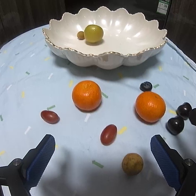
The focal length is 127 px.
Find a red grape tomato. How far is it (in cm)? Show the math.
Position in the image: (108, 134)
Edge pixels: (104, 145), (112, 124)
Size in pixels = √((112 − 104)² + (145 − 124)²) = 22 px
Real size ≈ 2.9 cm
Depth = focal length × real size ÷ size in pixels = 127 × 2.9 ÷ 22 = 16.7 cm
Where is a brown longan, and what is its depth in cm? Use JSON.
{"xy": [132, 163], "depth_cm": 12.7}
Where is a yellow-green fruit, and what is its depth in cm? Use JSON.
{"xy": [94, 33], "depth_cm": 26.1}
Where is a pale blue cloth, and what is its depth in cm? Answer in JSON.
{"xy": [21, 88], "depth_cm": 21.5}
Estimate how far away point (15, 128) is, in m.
0.167
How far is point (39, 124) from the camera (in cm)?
17.5
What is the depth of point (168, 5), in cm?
36.3
